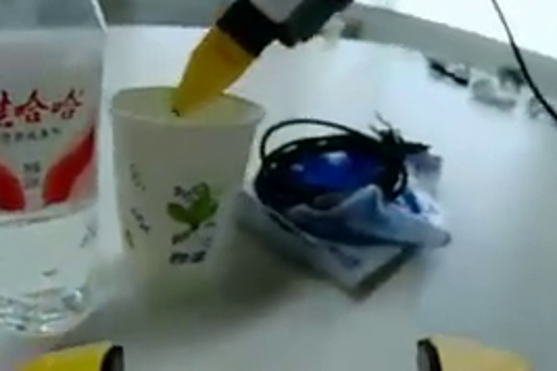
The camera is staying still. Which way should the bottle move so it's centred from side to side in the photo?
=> right
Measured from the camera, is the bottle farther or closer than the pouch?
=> closer
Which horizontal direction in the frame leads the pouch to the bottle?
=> left
